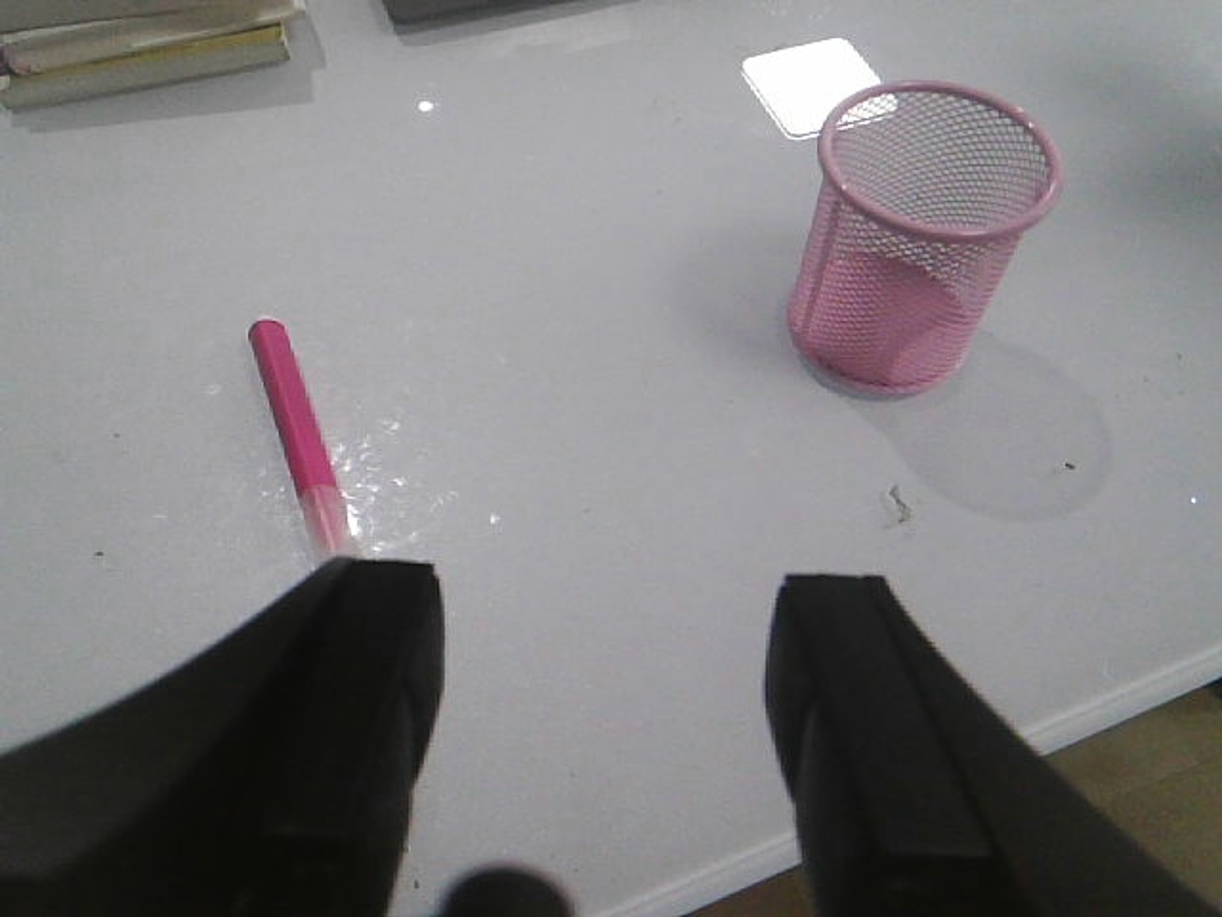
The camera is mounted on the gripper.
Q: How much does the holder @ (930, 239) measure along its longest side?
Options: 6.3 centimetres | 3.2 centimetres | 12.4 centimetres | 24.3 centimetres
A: 12.4 centimetres
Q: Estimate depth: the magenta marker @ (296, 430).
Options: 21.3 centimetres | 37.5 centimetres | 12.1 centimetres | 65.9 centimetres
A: 37.5 centimetres
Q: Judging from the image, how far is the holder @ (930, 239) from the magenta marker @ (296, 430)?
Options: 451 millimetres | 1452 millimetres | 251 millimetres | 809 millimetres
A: 251 millimetres
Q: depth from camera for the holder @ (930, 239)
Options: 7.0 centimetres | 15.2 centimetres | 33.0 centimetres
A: 33.0 centimetres
